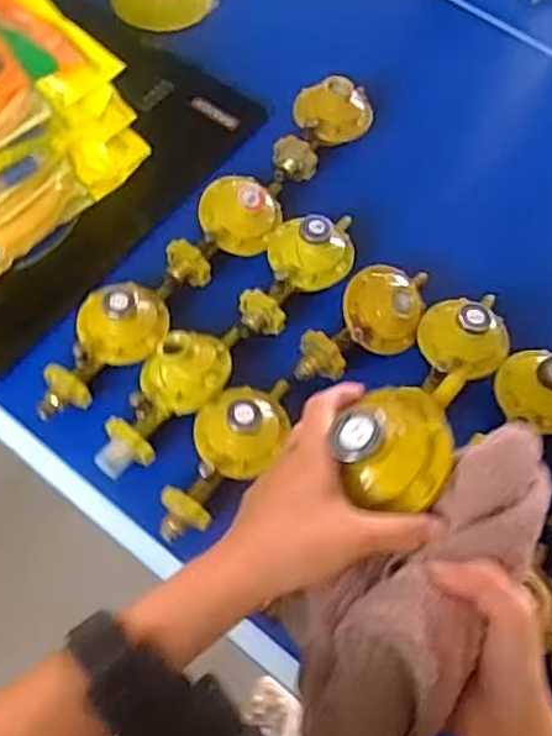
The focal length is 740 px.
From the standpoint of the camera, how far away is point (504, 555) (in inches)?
15.32

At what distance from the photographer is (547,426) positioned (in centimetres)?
64.7

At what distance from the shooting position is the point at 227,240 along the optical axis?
72.2 cm

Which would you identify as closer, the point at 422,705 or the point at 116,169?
the point at 422,705

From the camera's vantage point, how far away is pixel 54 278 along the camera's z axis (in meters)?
0.871

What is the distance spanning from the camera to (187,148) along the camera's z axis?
35.47 inches

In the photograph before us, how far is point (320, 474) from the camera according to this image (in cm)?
39.0

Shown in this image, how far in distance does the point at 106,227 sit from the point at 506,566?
65.1 centimetres

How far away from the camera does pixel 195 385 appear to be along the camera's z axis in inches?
25.37

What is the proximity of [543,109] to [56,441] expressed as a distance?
71.5cm

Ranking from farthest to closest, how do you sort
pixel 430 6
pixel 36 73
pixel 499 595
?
1. pixel 430 6
2. pixel 36 73
3. pixel 499 595

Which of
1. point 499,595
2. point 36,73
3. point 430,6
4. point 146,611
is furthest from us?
point 430,6

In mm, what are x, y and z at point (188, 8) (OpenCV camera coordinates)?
(-103, -422, 883)

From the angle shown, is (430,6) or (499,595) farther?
(430,6)

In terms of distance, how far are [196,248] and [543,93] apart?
1.722 ft

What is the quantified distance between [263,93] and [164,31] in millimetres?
152

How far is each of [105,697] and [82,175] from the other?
1.837ft

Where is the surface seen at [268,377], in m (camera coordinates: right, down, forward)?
(-0.007, 0.009, 0.700)

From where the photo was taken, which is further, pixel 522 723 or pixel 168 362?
pixel 168 362

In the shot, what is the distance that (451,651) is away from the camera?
1.192 ft

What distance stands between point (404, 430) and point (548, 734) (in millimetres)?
169

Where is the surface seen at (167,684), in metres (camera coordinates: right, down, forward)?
(-0.049, 0.143, 0.326)

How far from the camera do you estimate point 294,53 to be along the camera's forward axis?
0.971m
